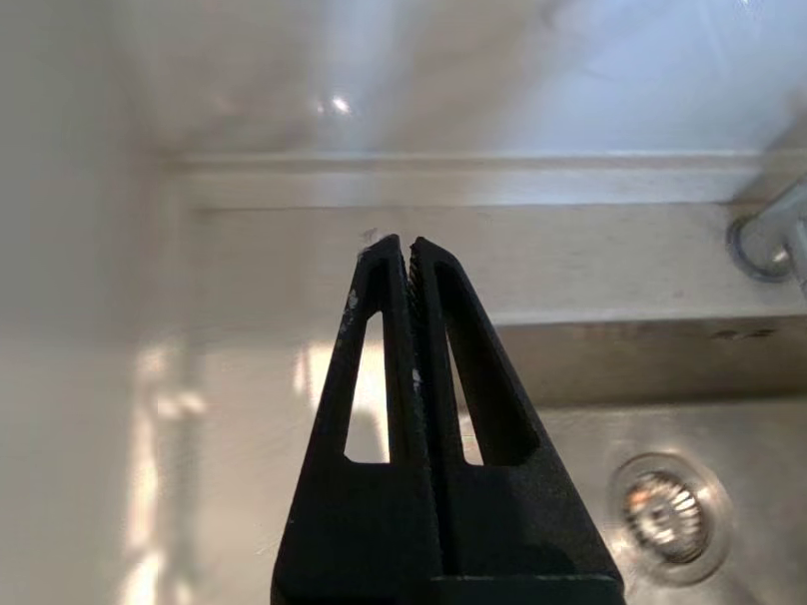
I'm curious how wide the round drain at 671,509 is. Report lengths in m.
Roughly 0.111 m.
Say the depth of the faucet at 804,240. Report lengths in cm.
I'd say 43.9 cm.
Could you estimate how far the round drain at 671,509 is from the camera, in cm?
Around 62.4 cm.
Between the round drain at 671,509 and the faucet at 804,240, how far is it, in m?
About 0.308 m, straight-line.
